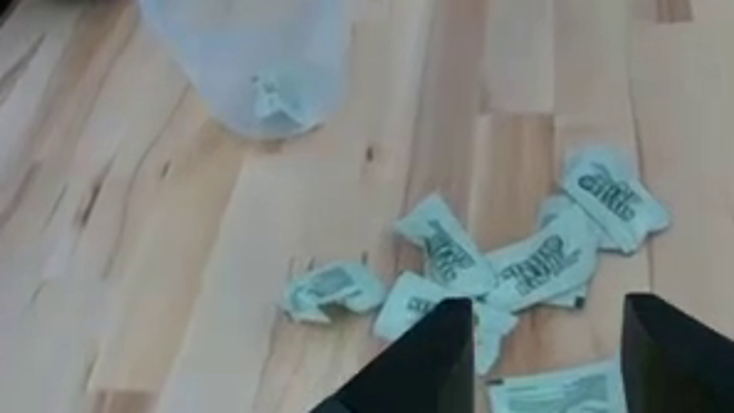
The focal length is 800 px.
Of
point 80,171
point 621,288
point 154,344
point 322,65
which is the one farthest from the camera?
point 80,171

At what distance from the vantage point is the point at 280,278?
0.40m

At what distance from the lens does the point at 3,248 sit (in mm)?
454

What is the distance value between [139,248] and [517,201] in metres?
0.20

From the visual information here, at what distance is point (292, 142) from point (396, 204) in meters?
0.08

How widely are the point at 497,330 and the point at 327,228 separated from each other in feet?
0.37

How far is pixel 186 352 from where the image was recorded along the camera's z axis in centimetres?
38.5

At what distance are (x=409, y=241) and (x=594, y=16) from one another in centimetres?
21.0

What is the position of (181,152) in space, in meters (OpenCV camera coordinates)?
(-0.104, -0.032, 0.481)

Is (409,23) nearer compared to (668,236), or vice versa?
(668,236)

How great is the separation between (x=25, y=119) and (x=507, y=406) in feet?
1.18

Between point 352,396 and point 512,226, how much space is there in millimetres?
330

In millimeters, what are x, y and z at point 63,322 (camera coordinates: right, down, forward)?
(-144, 56, 411)

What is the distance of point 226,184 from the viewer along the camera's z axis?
0.46m

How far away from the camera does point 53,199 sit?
1.558 ft

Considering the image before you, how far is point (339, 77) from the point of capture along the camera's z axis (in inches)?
18.86

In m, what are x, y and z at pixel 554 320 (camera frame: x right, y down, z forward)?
(0.085, 0.051, 0.355)

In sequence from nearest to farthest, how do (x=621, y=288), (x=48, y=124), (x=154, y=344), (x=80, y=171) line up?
(x=621, y=288) → (x=154, y=344) → (x=80, y=171) → (x=48, y=124)

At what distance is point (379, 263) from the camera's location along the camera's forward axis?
1.304 ft

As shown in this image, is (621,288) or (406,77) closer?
(621,288)

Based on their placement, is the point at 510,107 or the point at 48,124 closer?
the point at 510,107

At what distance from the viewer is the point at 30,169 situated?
1.625 ft

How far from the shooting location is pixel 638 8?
497mm
